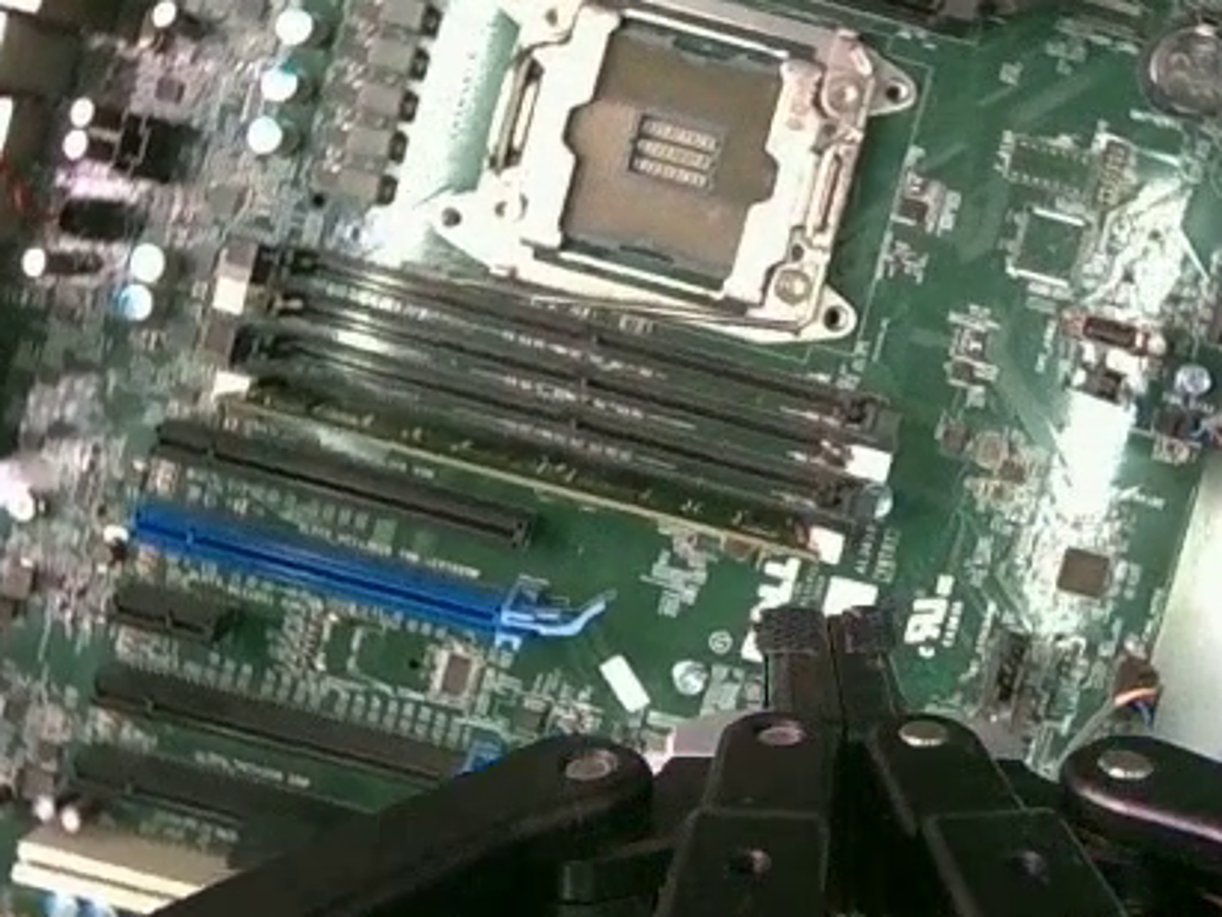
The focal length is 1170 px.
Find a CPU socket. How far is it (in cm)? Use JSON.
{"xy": [674, 140], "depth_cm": 27.8}
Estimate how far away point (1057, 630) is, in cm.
28.4
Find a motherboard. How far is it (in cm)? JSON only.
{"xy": [588, 244], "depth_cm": 27.7}
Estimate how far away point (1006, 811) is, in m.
0.092
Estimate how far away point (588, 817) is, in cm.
9.2
